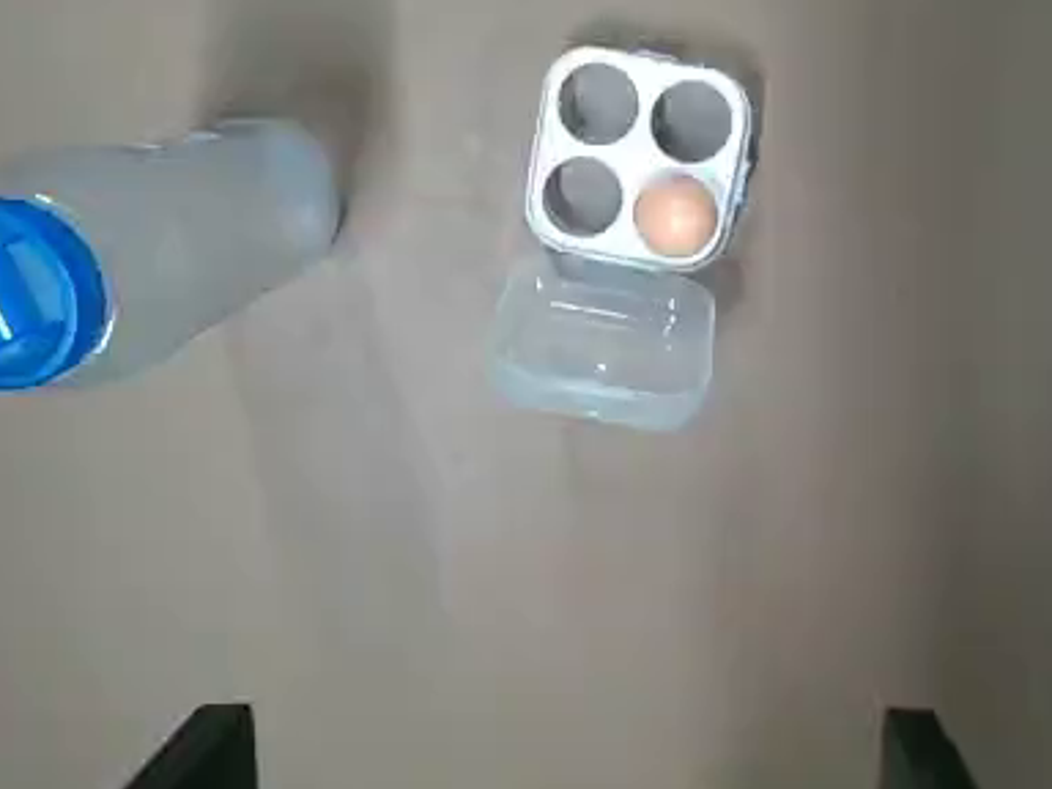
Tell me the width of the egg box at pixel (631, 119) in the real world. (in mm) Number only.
110
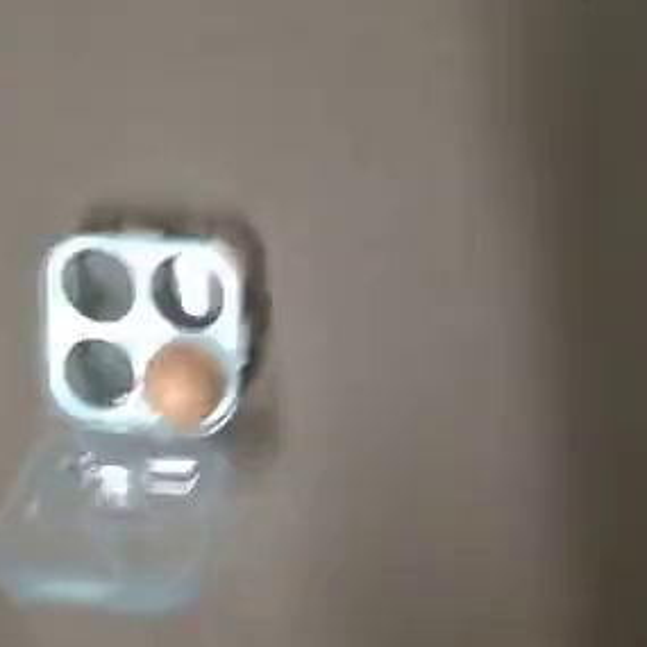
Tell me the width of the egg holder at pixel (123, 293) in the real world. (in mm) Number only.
111
